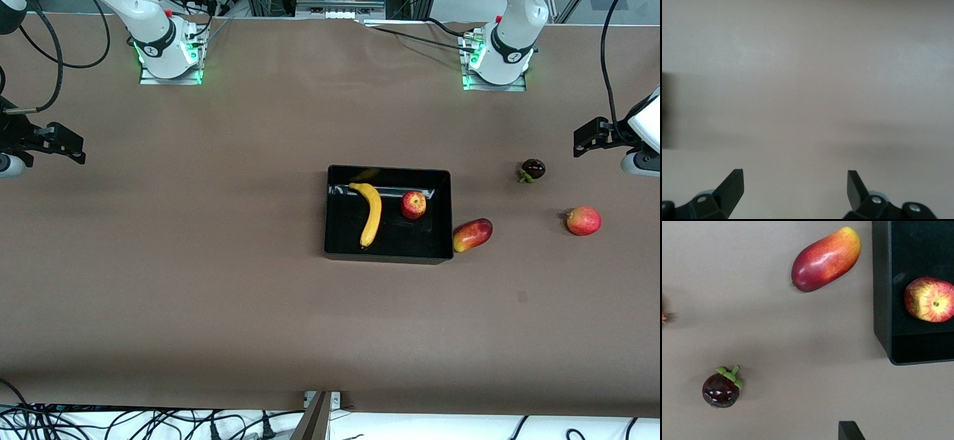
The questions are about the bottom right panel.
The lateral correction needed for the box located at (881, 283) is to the right.
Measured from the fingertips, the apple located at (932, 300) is 42.5 cm away.
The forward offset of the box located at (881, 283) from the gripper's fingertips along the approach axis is 34.4 cm.
